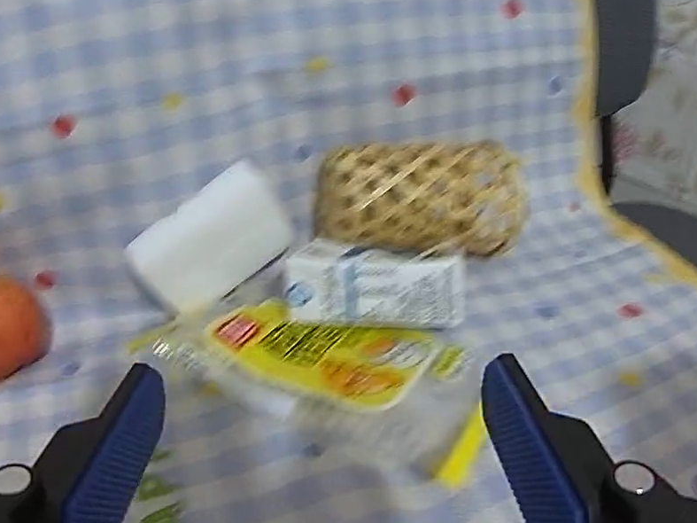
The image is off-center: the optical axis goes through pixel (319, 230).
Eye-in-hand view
Operator: Express the location of the yellow wrapper relative to the camera as a 3D vector in m, with the axes being x right, y down, z forward.
Robot: (0.002, 0.070, 0.299)
